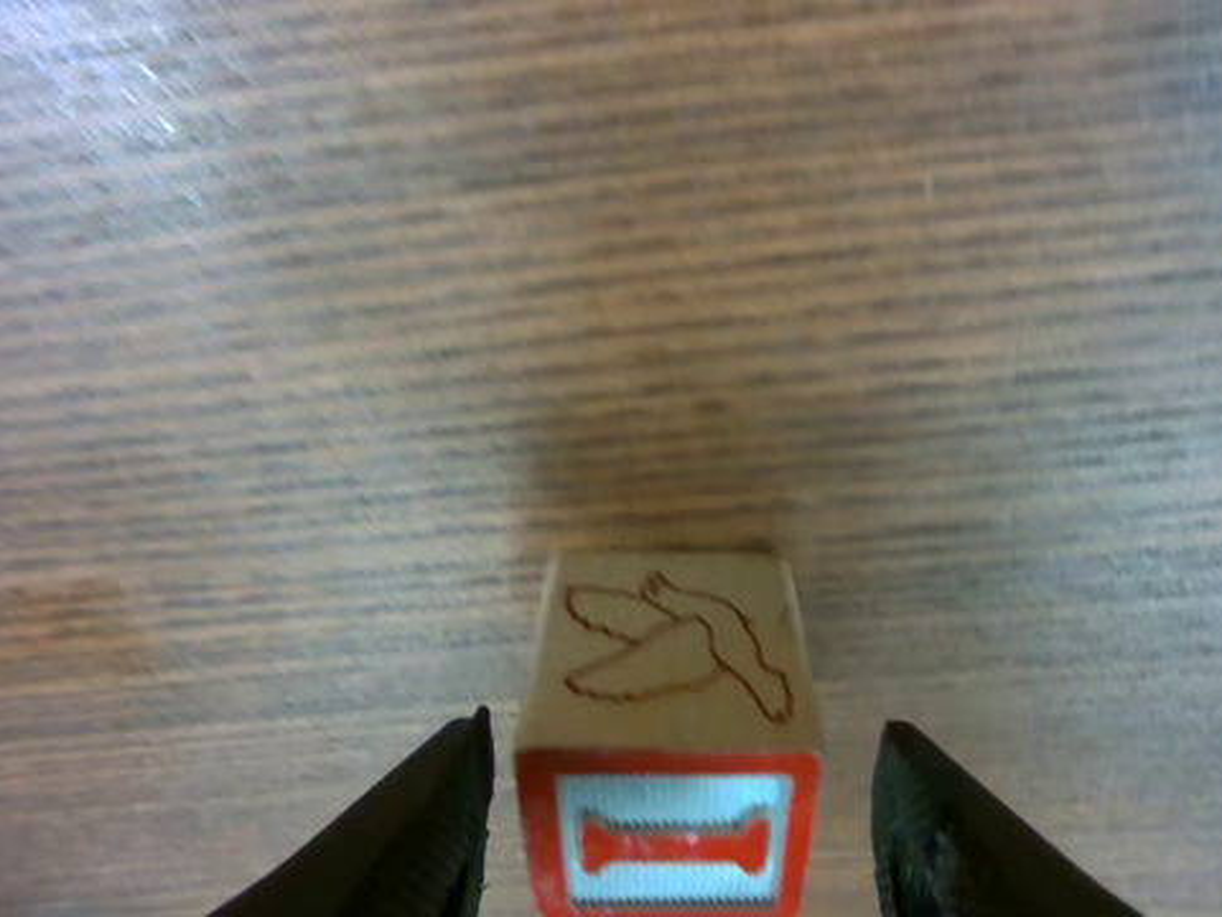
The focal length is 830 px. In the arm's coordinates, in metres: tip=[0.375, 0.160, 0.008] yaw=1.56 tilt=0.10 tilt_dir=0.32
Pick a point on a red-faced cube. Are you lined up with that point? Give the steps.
Red-faced cube: pixel (670, 727)
Spot straight below the gripper: (680, 759)
Error right in the image ≈ -0.001 m
Error up in the image ≈ 0.017 m
Image right, in the arm's axes = (cos(yaw), sin(yaw)) = (cos(1.56), sin(1.56)) = (0.011, 1.000)
Image up, in the arm's axes = (-sin(yaw), cos(yaw)) = (-1.000, 0.011)
Move = error right × image right + error up × image up = -0.001 × (0.011, 1.000) + 0.017 × (-1.000, 0.011) = (-0.017, -0.001) m
New position = tip + move = (0.375, 0.160) + (-0.017, -0.001) = (0.358, 0.159) m
Distance to move = √((-0.017)² + (-0.001)²) = 0.017 m
Lined up (within 0.02 m)? 0.017 < 0.02, so yes
